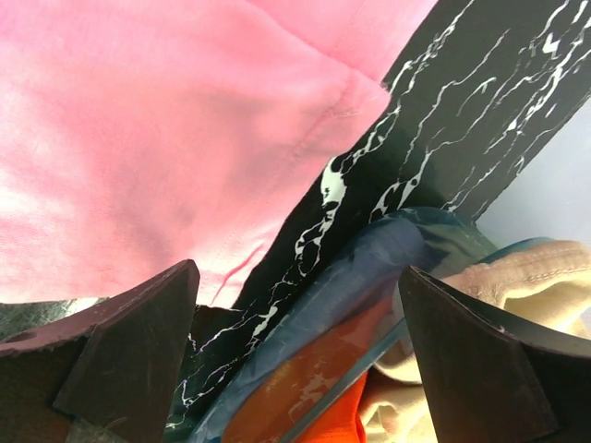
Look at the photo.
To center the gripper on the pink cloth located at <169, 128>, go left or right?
left
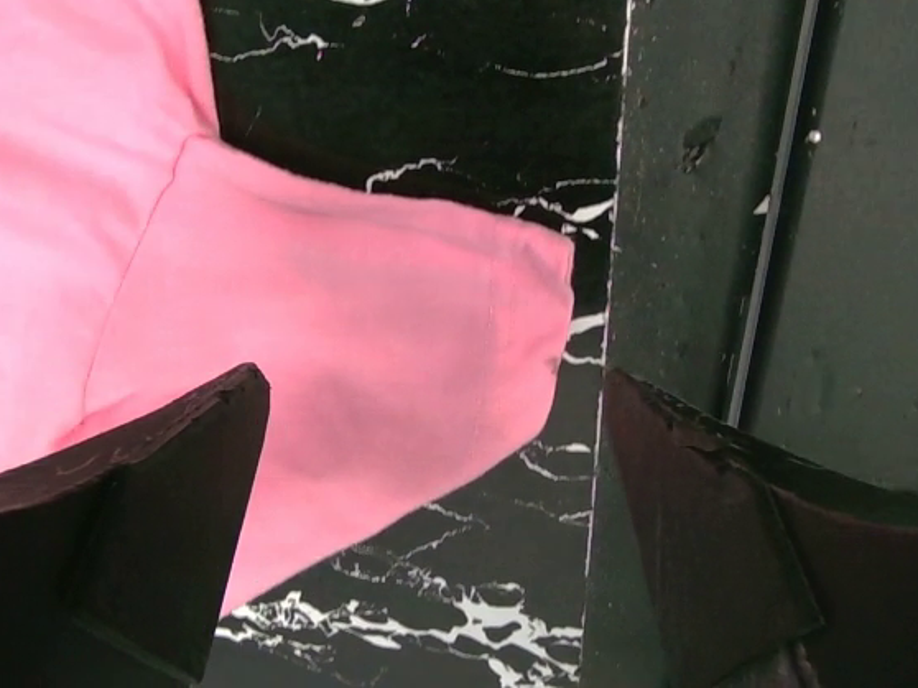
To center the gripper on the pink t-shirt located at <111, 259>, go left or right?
left
